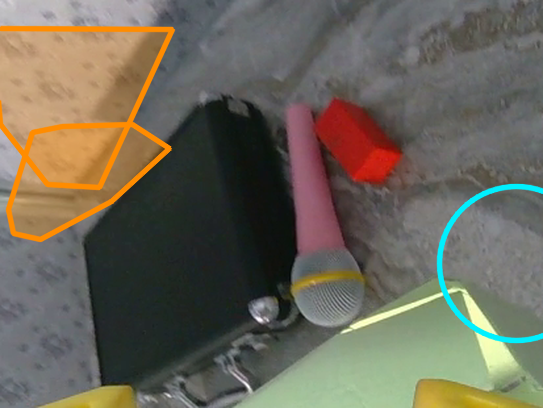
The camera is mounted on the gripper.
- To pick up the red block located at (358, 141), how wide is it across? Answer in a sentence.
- The red block located at (358, 141) measures 39 mm across.
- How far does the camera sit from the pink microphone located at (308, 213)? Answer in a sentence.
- Seen from the camera, the pink microphone located at (308, 213) lies at a depth of 380 mm.
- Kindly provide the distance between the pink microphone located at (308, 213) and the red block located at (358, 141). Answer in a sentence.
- Taking depth into account, the pink microphone located at (308, 213) and the red block located at (358, 141) are 65 mm apart.
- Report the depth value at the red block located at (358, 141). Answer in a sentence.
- The depth at the red block located at (358, 141) is 353 mm.
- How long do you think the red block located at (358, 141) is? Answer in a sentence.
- The estimate for the length of the red block located at (358, 141) is 68 mm.
